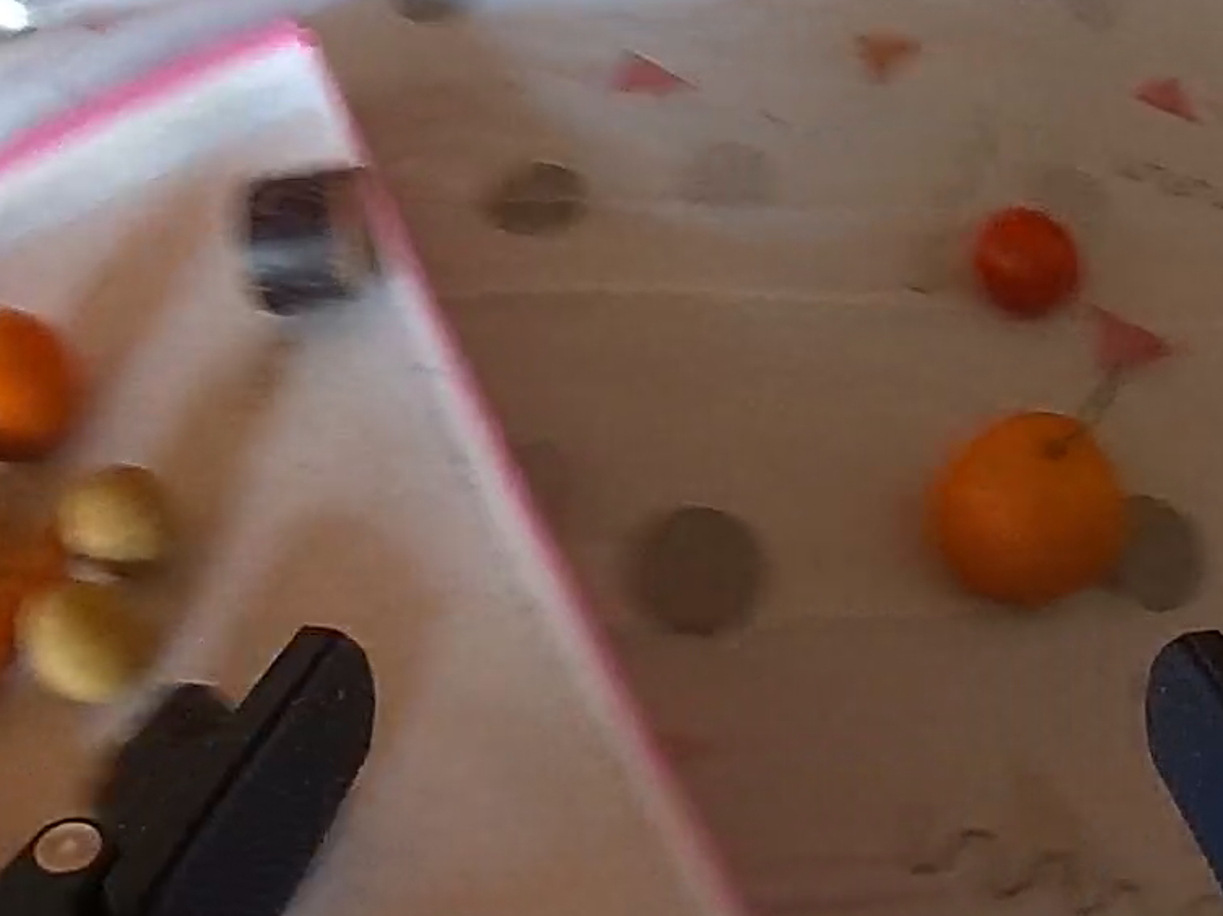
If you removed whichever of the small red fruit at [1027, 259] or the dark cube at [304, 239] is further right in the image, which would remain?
the dark cube
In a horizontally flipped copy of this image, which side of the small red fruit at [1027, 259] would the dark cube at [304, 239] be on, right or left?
right
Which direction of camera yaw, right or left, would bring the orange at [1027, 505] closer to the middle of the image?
right
